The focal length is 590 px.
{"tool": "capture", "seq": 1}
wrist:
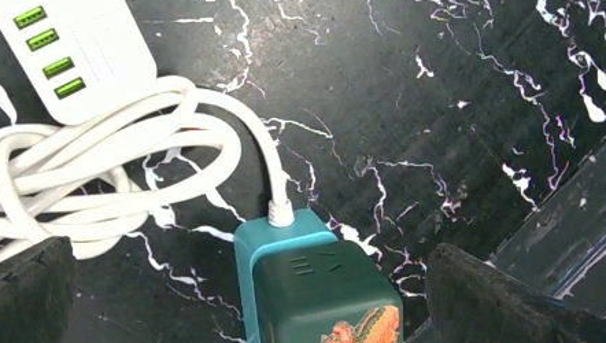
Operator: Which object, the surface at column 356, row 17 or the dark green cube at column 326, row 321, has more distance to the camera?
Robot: The surface at column 356, row 17
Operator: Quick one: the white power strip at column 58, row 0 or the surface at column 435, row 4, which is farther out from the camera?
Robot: The surface at column 435, row 4
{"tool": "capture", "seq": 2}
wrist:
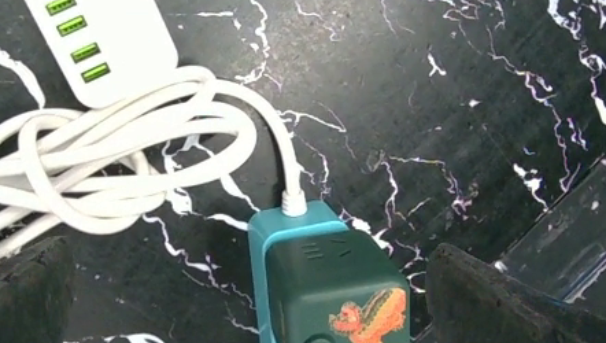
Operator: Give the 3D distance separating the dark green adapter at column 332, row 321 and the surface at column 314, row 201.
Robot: Approximately 9.5 cm
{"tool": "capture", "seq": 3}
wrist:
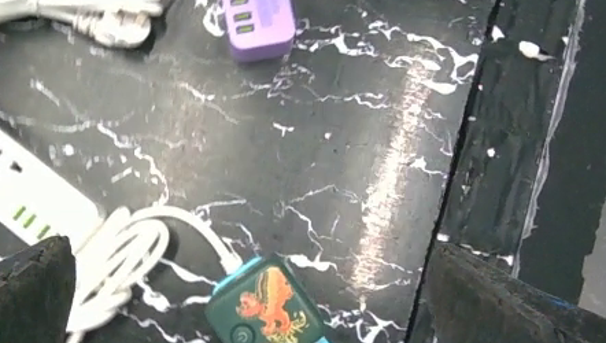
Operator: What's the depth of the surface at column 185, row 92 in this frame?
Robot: Approximately 45.3 cm
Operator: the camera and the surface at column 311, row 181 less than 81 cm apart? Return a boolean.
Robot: True
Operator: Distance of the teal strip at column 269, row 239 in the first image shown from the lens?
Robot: Approximately 30.0 cm
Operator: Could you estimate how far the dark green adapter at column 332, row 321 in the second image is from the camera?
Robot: Approximately 25.7 cm
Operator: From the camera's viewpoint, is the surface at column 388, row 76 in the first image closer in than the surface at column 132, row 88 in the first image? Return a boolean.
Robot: False
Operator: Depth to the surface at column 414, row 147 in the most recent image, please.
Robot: Approximately 46.6 cm
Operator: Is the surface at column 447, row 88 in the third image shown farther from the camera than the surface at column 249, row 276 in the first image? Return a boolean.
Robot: True
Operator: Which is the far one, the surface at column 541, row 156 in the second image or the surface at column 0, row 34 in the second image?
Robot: The surface at column 541, row 156 in the second image
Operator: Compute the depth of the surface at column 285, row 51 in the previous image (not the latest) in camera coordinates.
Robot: Approximately 31.0 cm
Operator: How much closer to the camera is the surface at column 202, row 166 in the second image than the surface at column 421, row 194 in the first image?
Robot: 9.8 cm
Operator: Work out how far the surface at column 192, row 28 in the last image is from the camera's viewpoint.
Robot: Approximately 46.1 cm
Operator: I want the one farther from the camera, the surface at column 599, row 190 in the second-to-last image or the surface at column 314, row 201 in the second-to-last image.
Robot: The surface at column 599, row 190 in the second-to-last image
